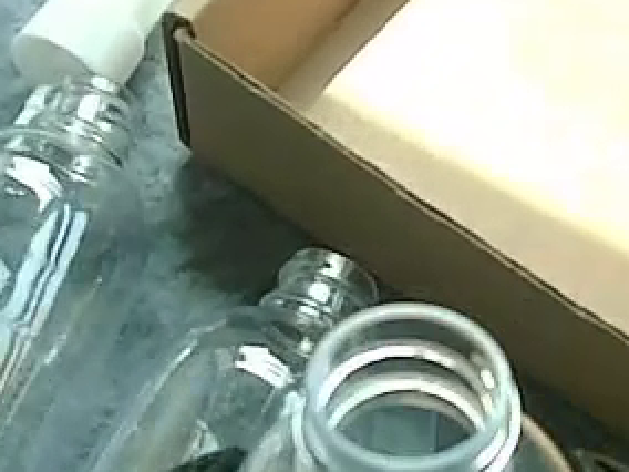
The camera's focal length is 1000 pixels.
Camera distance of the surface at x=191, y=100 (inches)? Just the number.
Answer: 7.9
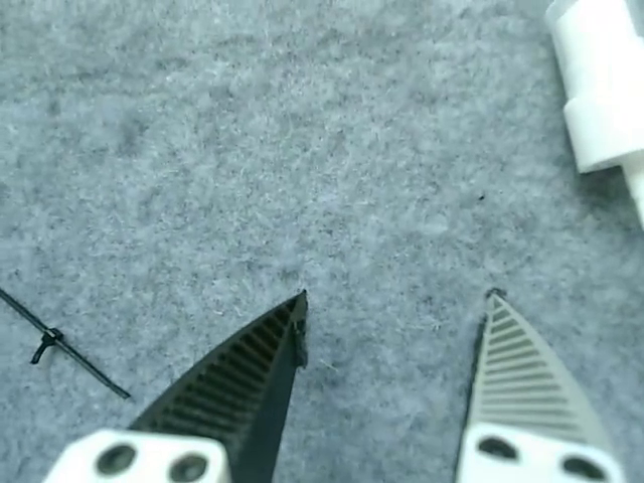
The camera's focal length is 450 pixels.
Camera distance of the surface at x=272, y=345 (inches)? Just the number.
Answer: 4.3
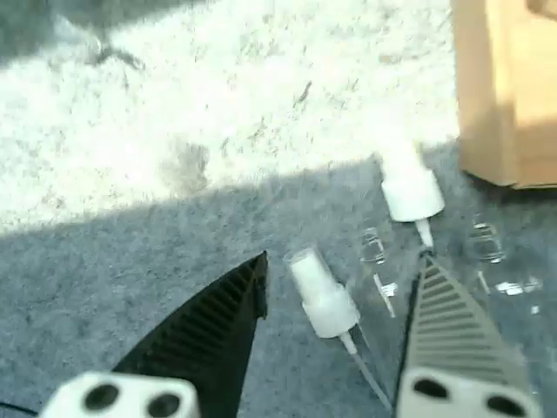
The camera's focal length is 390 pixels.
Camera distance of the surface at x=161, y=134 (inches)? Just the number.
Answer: 7.7
